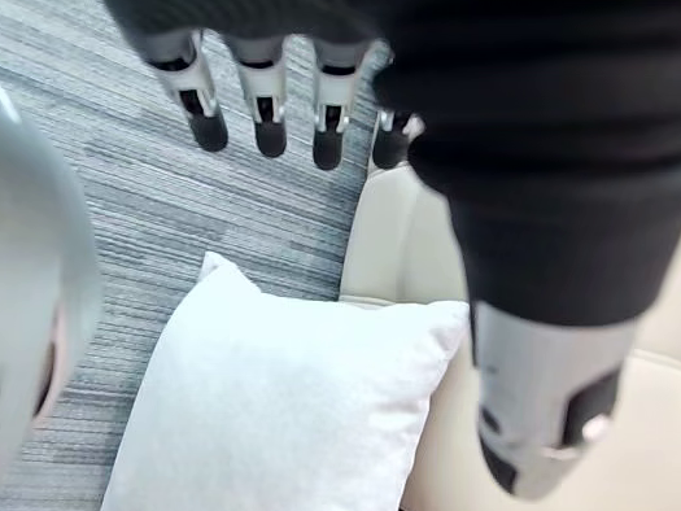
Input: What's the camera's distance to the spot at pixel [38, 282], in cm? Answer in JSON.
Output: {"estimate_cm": 12.5}
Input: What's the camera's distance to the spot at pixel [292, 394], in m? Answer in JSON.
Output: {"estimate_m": 0.321}
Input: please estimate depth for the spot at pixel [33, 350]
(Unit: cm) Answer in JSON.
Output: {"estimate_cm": 12.7}
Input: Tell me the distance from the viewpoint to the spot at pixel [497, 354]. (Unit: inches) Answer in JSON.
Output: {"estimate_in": 3.0}
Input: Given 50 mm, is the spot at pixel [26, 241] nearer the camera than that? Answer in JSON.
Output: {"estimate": false}
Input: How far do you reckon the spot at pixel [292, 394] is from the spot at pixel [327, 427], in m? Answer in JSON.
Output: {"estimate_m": 0.041}
